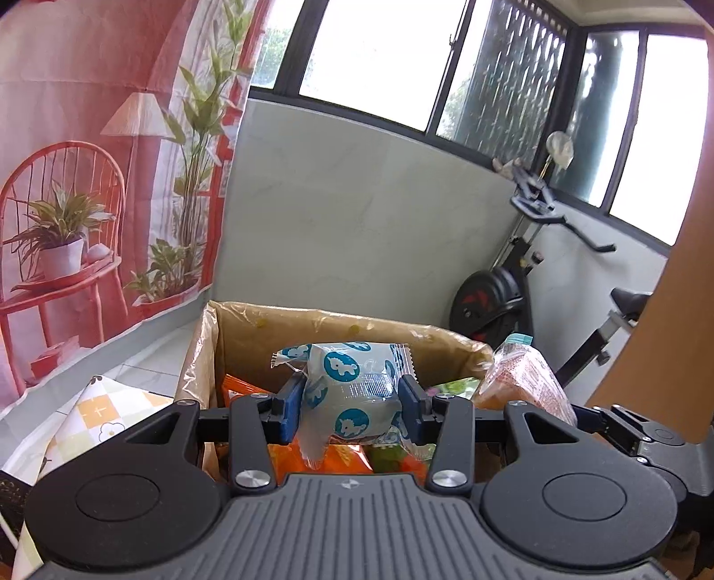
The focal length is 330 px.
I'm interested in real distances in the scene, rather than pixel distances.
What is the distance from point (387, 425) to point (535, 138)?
6.964 ft

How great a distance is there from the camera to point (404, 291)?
1773mm

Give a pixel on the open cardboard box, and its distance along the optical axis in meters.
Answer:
(312, 323), 0.309 meters

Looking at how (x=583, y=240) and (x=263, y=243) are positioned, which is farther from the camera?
(x=263, y=243)

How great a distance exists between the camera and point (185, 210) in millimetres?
1007

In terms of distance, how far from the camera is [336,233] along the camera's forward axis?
5.120 ft

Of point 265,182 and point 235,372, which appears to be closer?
point 235,372

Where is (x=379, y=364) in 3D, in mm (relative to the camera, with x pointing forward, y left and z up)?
(147, -13, -28)

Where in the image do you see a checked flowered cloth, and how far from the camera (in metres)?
(88, 423), 0.319 metres

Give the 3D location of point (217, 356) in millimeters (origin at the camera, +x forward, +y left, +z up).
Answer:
(280, 120, -50)

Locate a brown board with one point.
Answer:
(682, 267)

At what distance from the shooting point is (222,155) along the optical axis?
1.073 m

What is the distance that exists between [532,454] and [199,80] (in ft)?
3.709

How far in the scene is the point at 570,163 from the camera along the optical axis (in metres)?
1.473

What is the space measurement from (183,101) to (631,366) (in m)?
1.331

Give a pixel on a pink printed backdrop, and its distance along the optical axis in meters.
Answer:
(88, 156), 0.553 meters

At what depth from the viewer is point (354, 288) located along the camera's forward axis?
1720mm

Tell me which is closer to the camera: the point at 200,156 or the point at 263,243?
the point at 200,156

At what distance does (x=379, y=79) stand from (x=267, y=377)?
62.70 inches

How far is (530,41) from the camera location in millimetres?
1315

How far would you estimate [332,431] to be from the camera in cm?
13.5
